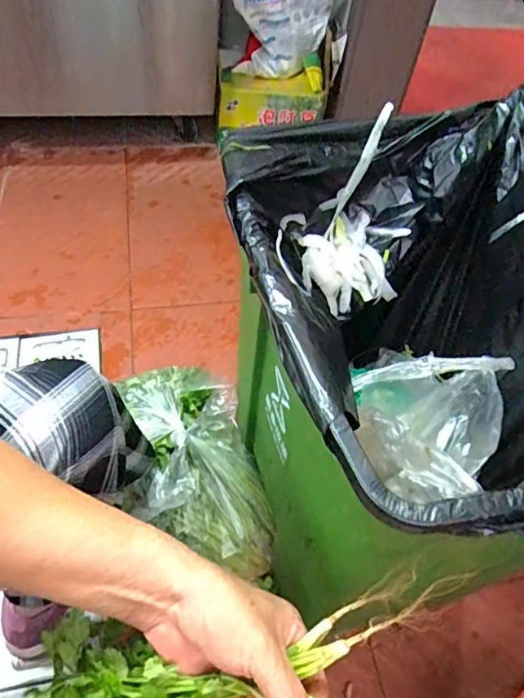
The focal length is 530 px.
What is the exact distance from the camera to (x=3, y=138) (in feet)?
4.643

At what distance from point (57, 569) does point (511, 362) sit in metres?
0.474

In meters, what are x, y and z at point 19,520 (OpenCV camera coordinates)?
(-0.138, 0.097, 0.300)

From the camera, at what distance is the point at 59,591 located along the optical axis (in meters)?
0.312

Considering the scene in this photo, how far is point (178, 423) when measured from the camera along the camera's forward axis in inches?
28.69

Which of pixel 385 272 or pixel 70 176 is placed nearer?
pixel 385 272

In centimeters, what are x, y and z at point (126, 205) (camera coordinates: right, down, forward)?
(-34.5, -36.5, 132.1)

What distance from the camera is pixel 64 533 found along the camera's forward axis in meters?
0.308

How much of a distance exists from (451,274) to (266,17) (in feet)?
3.053

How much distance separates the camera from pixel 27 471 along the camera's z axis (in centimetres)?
32.0

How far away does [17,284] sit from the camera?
110.4 cm

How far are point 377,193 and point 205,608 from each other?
0.442 meters

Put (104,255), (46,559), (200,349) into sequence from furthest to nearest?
(104,255)
(200,349)
(46,559)

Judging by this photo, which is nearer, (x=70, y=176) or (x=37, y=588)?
(x=37, y=588)

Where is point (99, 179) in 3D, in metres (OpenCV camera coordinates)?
(-0.443, -0.463, 1.411)

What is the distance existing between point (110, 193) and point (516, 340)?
111.3cm

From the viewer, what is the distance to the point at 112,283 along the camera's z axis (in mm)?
1139

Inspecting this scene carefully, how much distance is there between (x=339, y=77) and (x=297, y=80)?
0.366ft

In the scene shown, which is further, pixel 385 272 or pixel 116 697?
pixel 385 272

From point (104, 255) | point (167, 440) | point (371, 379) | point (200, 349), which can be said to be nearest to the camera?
point (371, 379)

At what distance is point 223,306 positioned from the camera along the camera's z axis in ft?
3.633

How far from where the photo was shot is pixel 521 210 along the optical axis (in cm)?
53.1

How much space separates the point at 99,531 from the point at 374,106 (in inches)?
52.91
